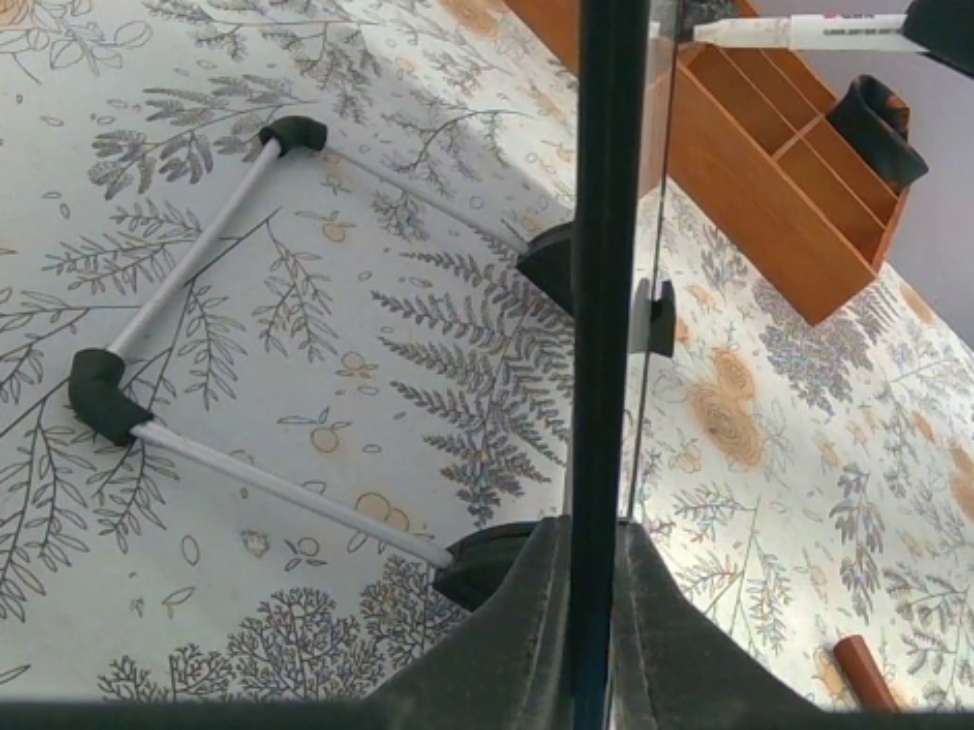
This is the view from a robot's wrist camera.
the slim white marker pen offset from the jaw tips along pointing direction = 196 millimeters
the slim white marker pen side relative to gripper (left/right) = Right
